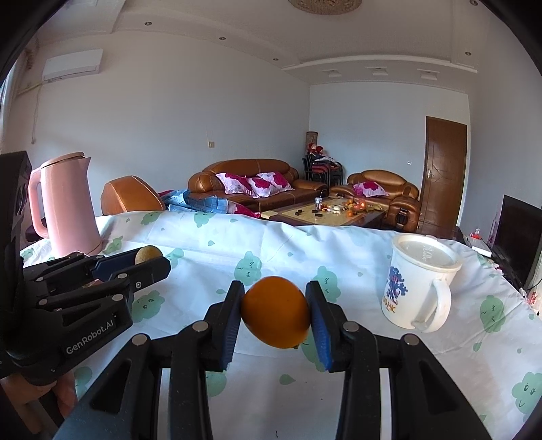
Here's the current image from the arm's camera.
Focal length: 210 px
**Question:** Camera-to-point (412, 303) range (metres)? Leave out the unit.
**Answer:** 0.2

**Question:** i need the depth for point (199, 146)
Use metres. Leave out the unit.
**Answer:** 2.6

**Question:** please estimate depth for point (248, 121)
Use metres. Leave out the unit.
**Answer:** 3.1

**Question:** What's the extra depth of point (369, 119) beyond point (421, 117) (metres)? Leave out the unit.
**Answer:** 0.7

**Question:** Along the viewing direction, how far away is point (335, 148) (metres)? Leave out the unit.
**Answer:** 4.0

**Question:** Tell me the distance from the viewpoint to point (360, 201). Use metres. Leave out the unit.
**Answer:** 2.0

**Question:** Distance between point (335, 148) and point (421, 117) please
Use metres. Leave out the unit.
**Answer:** 2.0

